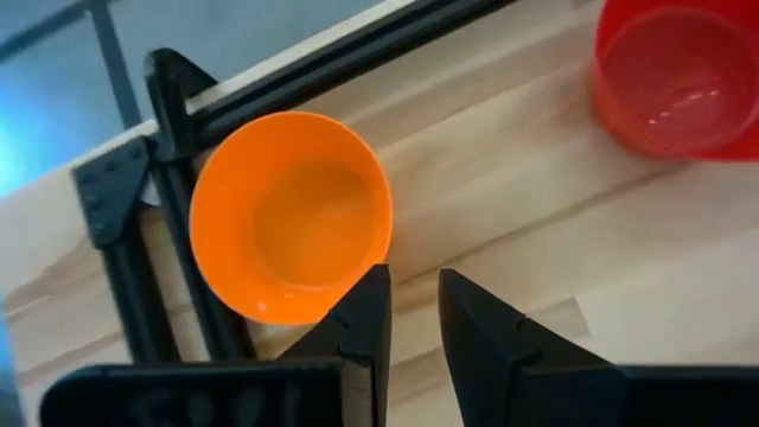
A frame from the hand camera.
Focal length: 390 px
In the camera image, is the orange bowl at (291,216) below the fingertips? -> no
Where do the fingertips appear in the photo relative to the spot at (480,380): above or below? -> above
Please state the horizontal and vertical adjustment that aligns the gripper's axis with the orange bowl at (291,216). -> left 74 millimeters, then down 34 millimeters
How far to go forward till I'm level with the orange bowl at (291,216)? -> 152 millimeters
